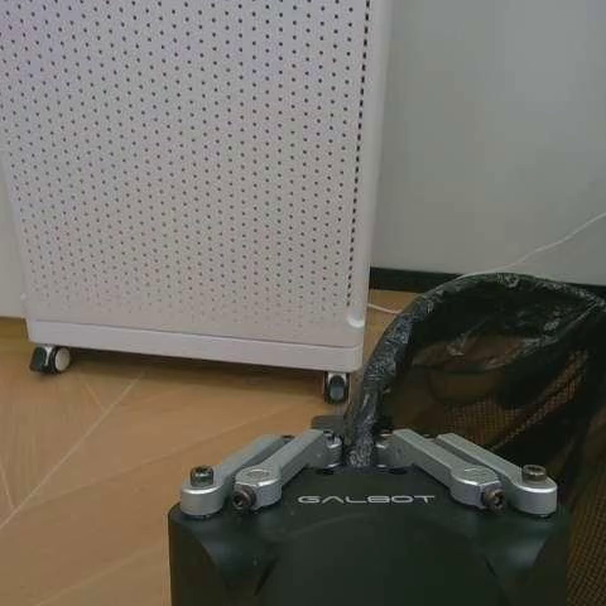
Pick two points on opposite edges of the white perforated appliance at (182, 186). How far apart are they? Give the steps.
Actual span ≈ 53.3 cm
Edges: (8, 186), (374, 186)
Span in pixels = 374 − 8 = 366 px
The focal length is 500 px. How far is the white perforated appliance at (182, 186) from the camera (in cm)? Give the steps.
Depth = focal length × actual span / span in pixels = 500 × 53.3 / 366 = 72.8 cm
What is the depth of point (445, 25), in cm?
104.6
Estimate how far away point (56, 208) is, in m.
0.727
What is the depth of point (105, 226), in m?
0.729
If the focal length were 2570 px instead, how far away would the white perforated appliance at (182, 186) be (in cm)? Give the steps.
Depth = focal length × actual span / span in pixels = 2570 × 53.3 / 366 = 374.3 cm
